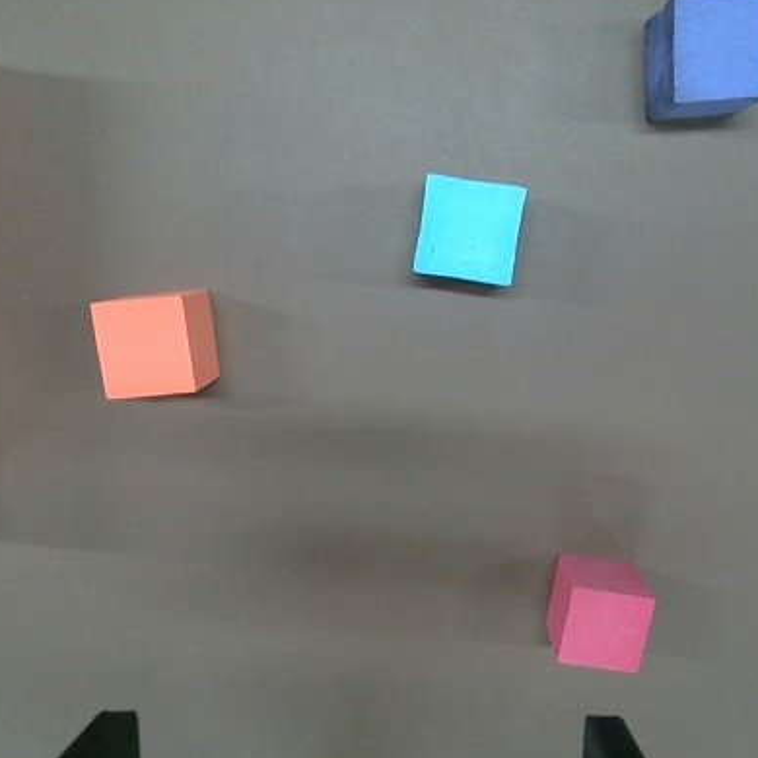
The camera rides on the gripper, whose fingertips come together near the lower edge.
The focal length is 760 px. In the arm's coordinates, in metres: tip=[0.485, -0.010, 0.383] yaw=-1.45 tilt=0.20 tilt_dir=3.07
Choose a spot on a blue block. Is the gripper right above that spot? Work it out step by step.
Blue block: at (710, 45)
Where the gripper would land: (417, 380)
Gap right in the image ≈ 0.174 m
Gap up in the image ≈ 0.202 m
Image right, in the arm's axes = (cos(yaw), sin(yaw)) = (cos(-1.45), sin(-1.45)) = (0.121, -0.993)
Image up, in the arm's axes = (-sin(yaw), cos(yaw)) = (0.993, 0.121)
Move = gap right × image right + gap up × image up = 0.174 × (0.121, -0.993) + 0.202 × (0.993, 0.121) = (0.222, -0.148) m
Target = tip + move = (0.485, -0.010) + (0.222, -0.148) = (0.707, -0.158) m
Distance to move = √(0.222² + (-0.148)²) = 0.267 m
Lined up (within 0.02 m)? 0.267 ≥ 0.02, so no
